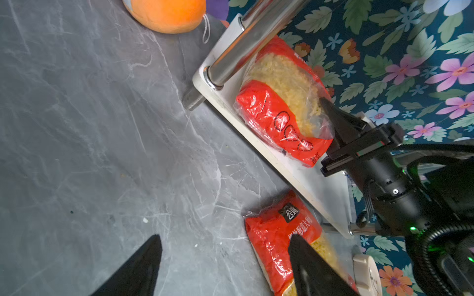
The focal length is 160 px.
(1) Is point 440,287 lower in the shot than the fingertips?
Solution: Yes
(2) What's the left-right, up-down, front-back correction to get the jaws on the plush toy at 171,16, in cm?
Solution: Left 6.4 cm, then up 13.3 cm, then forward 18.5 cm
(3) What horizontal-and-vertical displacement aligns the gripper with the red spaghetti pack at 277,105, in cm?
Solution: Right 6.0 cm, then up 4.5 cm
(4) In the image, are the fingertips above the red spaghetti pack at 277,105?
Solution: No
